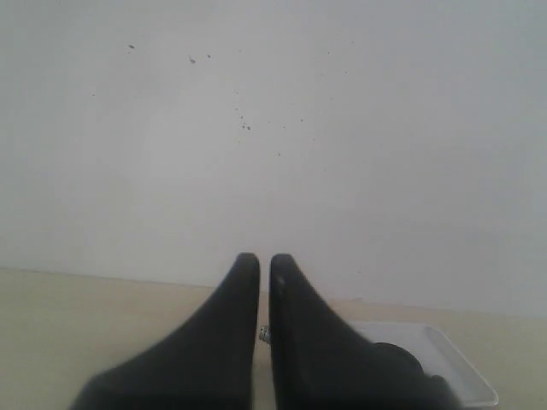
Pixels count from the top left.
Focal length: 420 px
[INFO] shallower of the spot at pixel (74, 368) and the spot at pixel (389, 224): spot at pixel (74, 368)
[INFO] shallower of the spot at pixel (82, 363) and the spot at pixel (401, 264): spot at pixel (82, 363)
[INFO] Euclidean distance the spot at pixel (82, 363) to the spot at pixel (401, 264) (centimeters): 59.2
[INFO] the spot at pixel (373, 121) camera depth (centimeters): 75.2
